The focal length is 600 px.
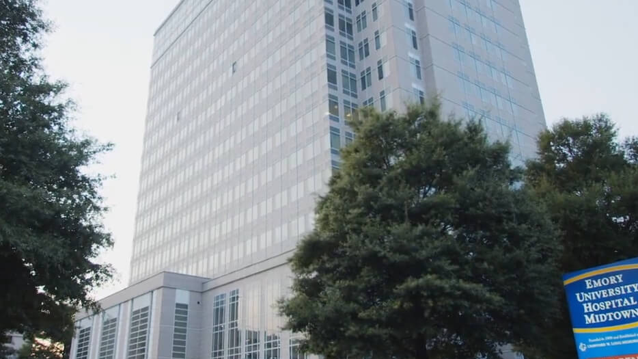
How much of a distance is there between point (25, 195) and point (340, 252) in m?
14.0

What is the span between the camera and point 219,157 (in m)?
69.4

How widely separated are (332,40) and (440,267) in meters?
41.6

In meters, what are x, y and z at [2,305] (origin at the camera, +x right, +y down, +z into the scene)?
(-9.46, 3.75, 17.13)

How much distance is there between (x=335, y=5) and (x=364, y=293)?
44600mm

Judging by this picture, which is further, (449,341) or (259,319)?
(259,319)

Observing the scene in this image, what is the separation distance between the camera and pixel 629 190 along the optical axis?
99.4 ft

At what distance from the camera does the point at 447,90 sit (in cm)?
5643

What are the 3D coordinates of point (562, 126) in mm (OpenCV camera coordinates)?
(13914, -3129, 36749)

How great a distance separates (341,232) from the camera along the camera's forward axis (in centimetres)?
2581

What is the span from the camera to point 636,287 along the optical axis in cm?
2085

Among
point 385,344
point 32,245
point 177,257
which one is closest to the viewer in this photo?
point 32,245

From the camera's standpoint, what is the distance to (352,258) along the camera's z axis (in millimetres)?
24425

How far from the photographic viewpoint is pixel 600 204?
101ft

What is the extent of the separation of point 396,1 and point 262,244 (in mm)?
26835

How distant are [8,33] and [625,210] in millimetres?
27950

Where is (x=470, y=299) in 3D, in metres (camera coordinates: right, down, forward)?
(5.44, 4.37, 23.03)

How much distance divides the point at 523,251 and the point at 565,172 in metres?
13.2

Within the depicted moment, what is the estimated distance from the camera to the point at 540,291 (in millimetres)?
24293

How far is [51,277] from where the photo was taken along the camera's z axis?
1596 centimetres

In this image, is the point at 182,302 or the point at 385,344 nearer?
the point at 385,344

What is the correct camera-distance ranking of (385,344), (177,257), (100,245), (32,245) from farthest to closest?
(177,257) → (385,344) → (100,245) → (32,245)
